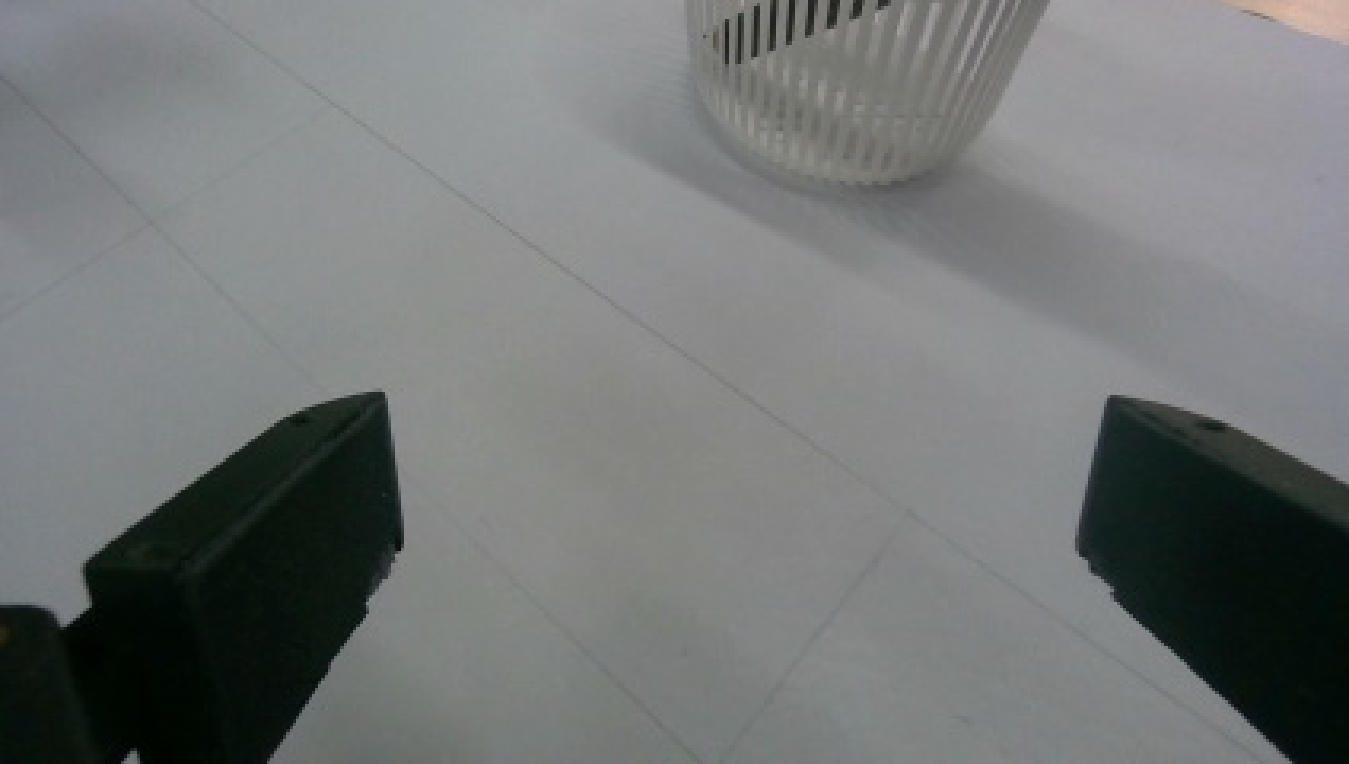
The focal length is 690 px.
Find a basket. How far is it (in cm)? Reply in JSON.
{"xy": [866, 81], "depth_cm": 22.5}
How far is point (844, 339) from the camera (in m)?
0.240
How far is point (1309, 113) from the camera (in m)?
0.281
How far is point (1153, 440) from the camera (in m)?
0.080
